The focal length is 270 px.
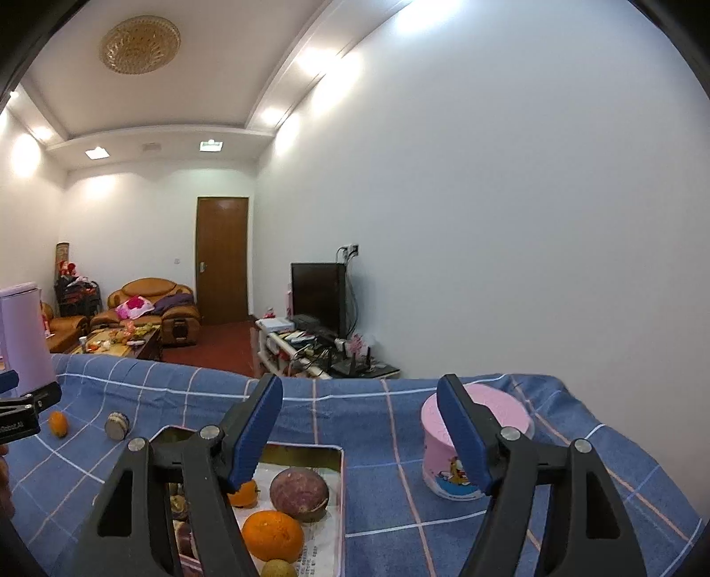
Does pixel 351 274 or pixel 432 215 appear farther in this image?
pixel 351 274

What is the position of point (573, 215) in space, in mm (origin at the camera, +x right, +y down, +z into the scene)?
(678, -285, 620)

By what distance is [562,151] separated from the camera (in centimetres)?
59.6

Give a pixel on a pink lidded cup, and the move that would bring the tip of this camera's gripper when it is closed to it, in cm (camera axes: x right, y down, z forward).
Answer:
(447,471), offset (7.7, 10.8, 6.8)

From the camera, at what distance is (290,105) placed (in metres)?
2.512

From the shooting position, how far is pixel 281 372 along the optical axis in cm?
201.1

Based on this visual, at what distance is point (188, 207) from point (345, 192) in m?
3.223

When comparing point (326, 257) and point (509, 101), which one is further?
point (326, 257)

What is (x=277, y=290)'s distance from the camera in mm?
3100

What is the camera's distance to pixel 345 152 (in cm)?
171.3

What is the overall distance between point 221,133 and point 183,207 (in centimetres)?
135.5

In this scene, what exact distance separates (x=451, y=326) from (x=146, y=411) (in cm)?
108.4

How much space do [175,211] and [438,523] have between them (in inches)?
183.10

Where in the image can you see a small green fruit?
[277, 569]

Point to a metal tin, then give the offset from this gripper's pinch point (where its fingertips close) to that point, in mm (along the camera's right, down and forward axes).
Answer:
[342,471], offset (-14, 102, 70)

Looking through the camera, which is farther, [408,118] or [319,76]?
[319,76]

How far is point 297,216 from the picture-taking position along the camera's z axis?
8.160ft

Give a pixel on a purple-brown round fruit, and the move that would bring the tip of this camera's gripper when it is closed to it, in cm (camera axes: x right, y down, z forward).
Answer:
(299, 488), offset (-4.7, 10.8, 4.8)

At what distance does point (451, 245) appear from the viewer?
108.0cm

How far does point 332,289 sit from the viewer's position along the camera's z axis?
65.14 inches

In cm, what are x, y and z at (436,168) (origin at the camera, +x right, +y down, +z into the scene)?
(35.7, -62.2, 109.3)
